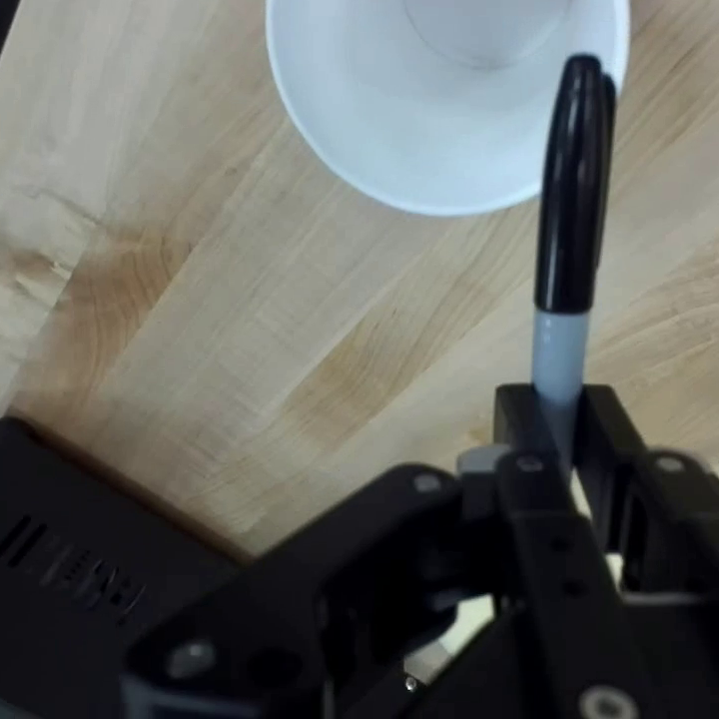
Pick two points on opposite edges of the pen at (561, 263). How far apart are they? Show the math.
Actual span ≈ 1.2 cm
Endpoints: (537, 261), (597, 268)
Span in the image = √((597 - 537)² + (268 - 261)²) = 60 px
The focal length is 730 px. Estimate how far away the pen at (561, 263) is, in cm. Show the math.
Depth = focal length · actual span / span in the image = 730 · 1.2 / 60 = 14.6 cm
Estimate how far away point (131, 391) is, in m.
0.432
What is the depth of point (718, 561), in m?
0.094
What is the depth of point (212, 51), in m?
0.301
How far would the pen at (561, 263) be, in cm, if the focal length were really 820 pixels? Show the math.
Depth = focal length · actual span / span in the image = 820 · 1.2 / 60 = 16.4 cm
